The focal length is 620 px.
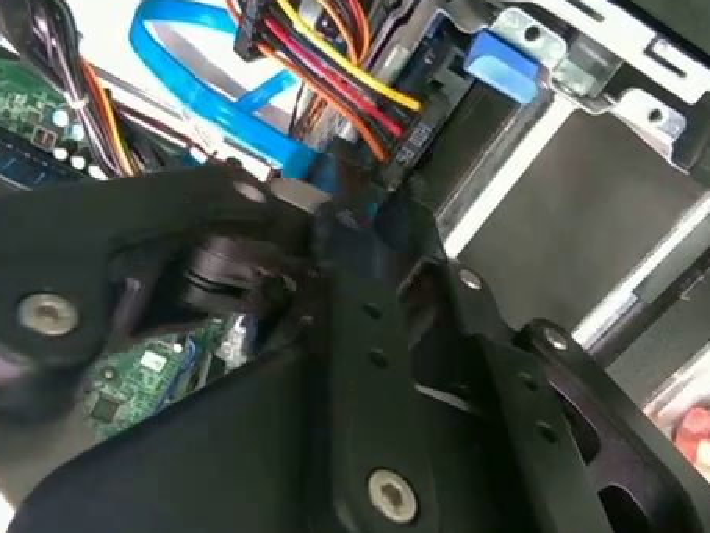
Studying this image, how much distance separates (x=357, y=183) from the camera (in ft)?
0.467

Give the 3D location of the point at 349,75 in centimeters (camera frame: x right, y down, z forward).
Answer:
(-0.1, -4.5, 14.3)

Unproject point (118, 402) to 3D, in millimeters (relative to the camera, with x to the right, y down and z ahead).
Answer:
(-150, 86, 391)

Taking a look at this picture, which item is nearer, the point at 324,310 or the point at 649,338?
the point at 324,310

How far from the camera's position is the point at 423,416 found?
0.262ft

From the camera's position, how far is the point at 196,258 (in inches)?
4.16

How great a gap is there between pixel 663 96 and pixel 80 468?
0.139 metres

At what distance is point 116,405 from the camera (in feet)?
1.288

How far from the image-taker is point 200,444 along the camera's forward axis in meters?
0.069

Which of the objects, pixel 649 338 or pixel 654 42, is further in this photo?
pixel 649 338

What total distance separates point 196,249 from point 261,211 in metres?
0.016

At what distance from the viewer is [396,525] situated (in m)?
0.064

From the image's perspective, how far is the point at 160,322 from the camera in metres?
0.104

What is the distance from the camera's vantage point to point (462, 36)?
0.142 metres

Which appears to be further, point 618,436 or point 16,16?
point 16,16

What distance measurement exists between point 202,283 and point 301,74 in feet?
0.210

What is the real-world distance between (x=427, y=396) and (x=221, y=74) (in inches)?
9.50
